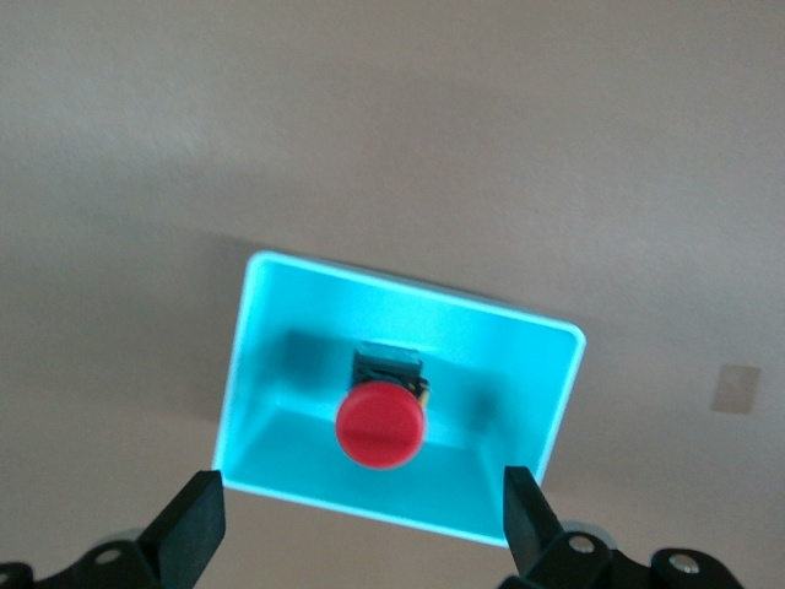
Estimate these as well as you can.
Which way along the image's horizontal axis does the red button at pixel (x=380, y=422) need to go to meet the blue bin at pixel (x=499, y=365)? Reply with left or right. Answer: Right.
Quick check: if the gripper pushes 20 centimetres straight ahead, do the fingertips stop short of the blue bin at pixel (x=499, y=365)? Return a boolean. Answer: False
